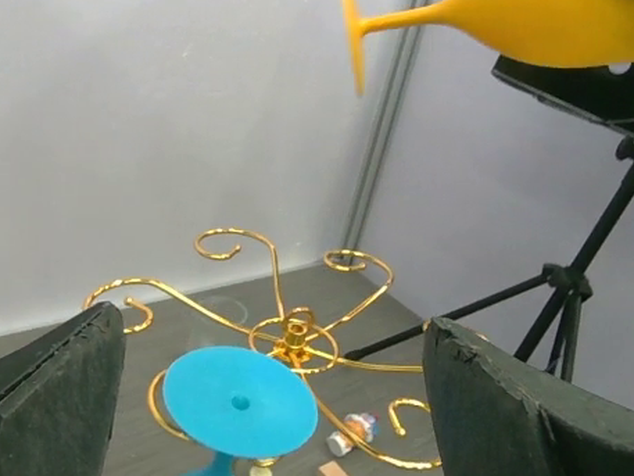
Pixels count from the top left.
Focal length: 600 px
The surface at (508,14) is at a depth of 313 mm.
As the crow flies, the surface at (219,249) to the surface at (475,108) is 481 mm.
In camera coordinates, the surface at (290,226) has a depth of 1106 mm.
